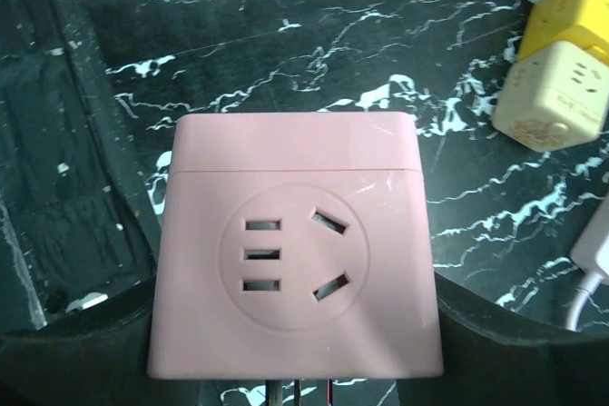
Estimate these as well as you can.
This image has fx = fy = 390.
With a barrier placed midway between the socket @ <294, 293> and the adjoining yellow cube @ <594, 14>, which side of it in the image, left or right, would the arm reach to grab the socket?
Left
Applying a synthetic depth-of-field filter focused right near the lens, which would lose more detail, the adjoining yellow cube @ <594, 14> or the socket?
The adjoining yellow cube
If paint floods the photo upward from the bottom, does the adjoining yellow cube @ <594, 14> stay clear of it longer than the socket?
Yes
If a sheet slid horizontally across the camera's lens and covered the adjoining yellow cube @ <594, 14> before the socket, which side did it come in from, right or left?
Right
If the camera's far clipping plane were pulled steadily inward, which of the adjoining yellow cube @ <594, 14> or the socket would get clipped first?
The adjoining yellow cube
